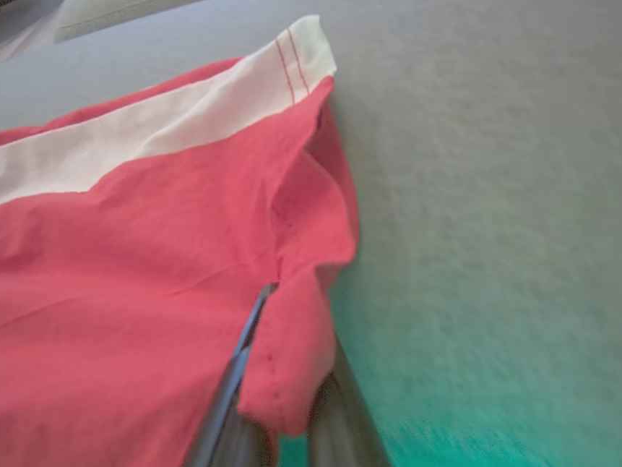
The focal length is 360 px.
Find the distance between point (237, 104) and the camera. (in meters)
~0.140 m.
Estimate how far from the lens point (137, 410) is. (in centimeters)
~8.4 cm.
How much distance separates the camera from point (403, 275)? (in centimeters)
~10.5 cm.
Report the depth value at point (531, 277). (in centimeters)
~9.8 cm.
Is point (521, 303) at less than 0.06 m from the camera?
No.
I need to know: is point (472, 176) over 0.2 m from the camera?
No.
